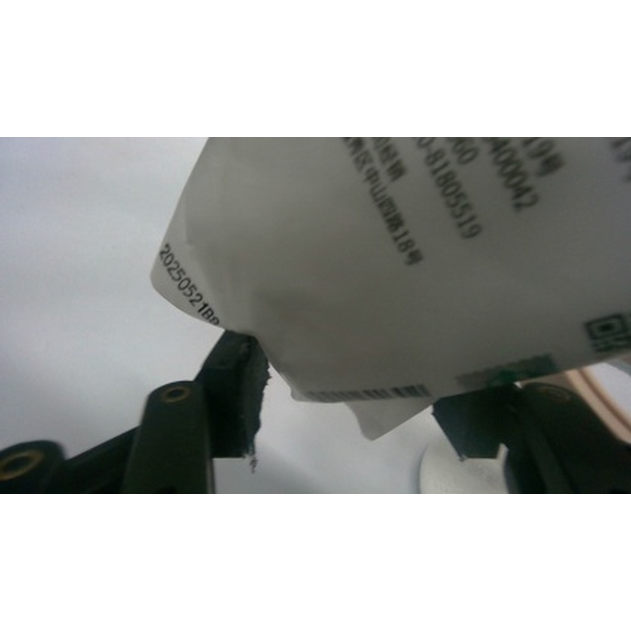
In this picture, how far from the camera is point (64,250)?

Point (64,250) sits about 8 inches away.

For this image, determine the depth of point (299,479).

5 inches.

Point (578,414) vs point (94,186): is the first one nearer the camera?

yes

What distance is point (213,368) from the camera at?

Maybe 3 inches.

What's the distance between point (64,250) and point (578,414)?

My estimate is 10 inches.

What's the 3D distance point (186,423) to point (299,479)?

I'd say 4 inches.

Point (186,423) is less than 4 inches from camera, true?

yes

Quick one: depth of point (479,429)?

Close to 3 inches.

